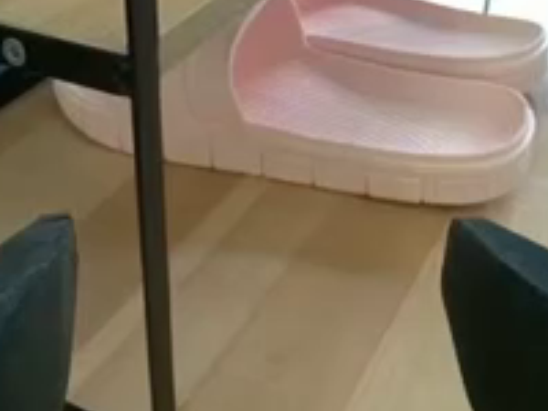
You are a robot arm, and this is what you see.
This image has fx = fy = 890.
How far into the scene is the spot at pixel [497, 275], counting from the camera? 9.6cm
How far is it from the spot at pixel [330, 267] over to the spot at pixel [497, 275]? 26.8cm
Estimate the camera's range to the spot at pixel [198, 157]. 42.3cm
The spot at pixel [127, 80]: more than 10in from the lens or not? no
